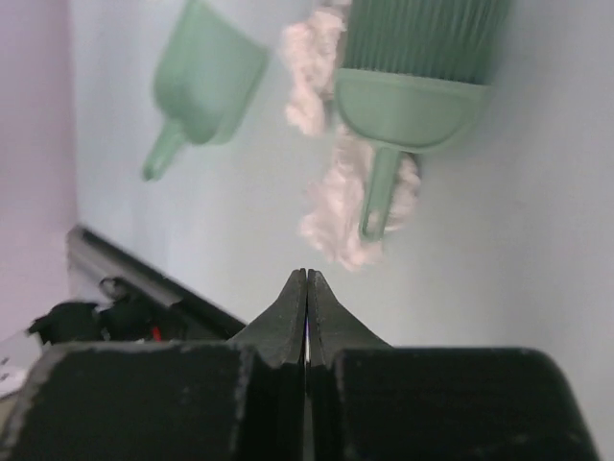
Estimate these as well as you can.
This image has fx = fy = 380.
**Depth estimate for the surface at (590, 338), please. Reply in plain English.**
The camera is 24.2 cm from the surface at (590, 338).

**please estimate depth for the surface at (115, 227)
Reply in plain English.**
Estimated at 63.7 cm.

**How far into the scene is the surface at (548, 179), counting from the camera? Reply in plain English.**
Roughly 24.4 cm from the viewpoint.

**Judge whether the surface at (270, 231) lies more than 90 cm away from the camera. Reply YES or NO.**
NO.

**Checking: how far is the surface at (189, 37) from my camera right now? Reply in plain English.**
Around 44.4 cm.

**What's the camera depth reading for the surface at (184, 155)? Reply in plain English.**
Its depth is about 48.5 cm.

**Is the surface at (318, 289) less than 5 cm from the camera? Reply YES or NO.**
NO.

